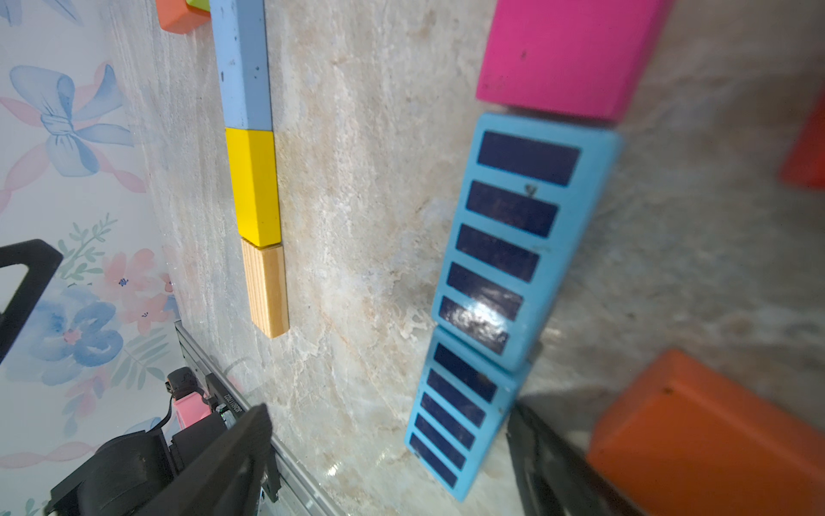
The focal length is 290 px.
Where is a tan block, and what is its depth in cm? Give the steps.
Pixel: (264, 269)
Edges: (262, 248), (269, 337)
Size in pixels = √((269 − 262)² + (337 − 248)²) = 89 px
True size ≈ 5.8 cm
Depth = focal length × true size ÷ size in pixels = 290 × 5.8 ÷ 89 = 18.9 cm
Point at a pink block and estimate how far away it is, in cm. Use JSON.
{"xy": [568, 50], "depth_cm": 5.5}
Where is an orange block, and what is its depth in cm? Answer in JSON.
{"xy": [697, 448], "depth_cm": 5.6}
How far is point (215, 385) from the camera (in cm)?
39.8
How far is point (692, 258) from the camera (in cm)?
6.0
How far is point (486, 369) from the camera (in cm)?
8.4
